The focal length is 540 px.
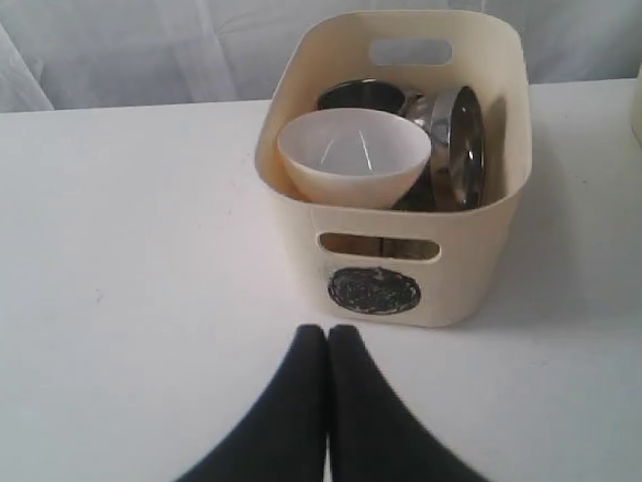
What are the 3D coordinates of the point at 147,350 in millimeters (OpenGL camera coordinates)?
(-139, -87, -439)

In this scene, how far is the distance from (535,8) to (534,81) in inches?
3.92

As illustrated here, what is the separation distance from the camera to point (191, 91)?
0.726 m

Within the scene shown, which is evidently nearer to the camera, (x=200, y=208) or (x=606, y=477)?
(x=606, y=477)

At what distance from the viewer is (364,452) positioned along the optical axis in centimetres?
7.2

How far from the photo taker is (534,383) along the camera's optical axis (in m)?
0.389

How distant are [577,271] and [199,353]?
1.030 ft

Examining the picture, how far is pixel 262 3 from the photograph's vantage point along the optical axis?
62.6 centimetres

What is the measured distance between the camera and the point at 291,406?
3.30 inches

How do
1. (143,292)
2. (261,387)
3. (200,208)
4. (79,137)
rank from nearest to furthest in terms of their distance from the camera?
(261,387) → (143,292) → (200,208) → (79,137)

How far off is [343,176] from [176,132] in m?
0.347

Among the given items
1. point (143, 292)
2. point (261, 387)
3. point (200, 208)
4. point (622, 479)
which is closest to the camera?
point (622, 479)

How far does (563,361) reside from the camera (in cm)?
39.8

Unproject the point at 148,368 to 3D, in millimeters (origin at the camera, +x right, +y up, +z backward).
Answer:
(-134, -99, -427)

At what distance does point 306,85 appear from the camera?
0.456 metres

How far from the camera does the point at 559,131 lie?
57.2cm

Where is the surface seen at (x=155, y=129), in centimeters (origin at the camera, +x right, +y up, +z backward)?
(-19.9, 13.5, -64.9)

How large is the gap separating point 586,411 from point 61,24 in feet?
2.254

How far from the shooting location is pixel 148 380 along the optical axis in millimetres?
420

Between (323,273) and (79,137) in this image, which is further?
(79,137)

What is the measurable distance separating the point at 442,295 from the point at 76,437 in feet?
0.912

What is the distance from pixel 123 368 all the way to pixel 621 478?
0.353 m

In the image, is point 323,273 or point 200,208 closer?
point 323,273
